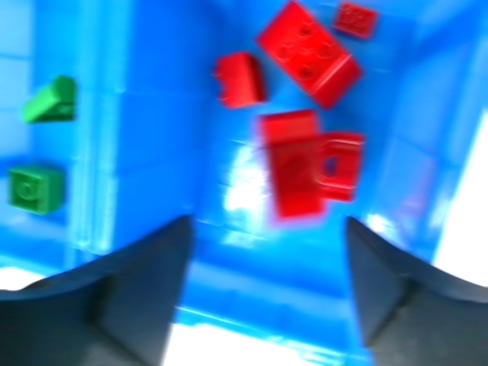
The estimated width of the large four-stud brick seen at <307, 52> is three centimetres.
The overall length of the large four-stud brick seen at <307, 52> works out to six centimetres.
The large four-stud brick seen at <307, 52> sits nineteen centimetres from the camera.
